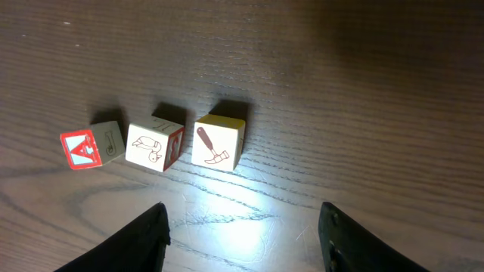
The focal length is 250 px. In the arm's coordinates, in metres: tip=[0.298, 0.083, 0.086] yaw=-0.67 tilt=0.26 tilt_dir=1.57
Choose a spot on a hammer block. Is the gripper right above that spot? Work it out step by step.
Hammer block: at (219, 143)
Going straight down, the gripper lands at: (261, 152)
Error right in the image ~ -0.025 m
Error up in the image ~ 0.014 m
Image right, in the arm's axes = (cos(yaw), sin(yaw)) = (cos(-0.67), sin(-0.67)) = (0.784, -0.621)
Image up, in the arm's axes = (-sin(yaw), cos(yaw)) = (0.621, 0.784)
Move = error right * image right + error up * image up = -0.025 * (0.784, -0.621) + 0.014 * (0.621, 0.784) = (-0.011, 0.027) m
Goal = tip + move = (0.298, 0.083) + (-0.011, 0.027) = (0.287, 0.110) m
Length of the move = sqrt((-0.011)**2 + 0.027**2) = 0.029 m
Lined up (within 0.02 m)? 0.029 >= 0.02, so no
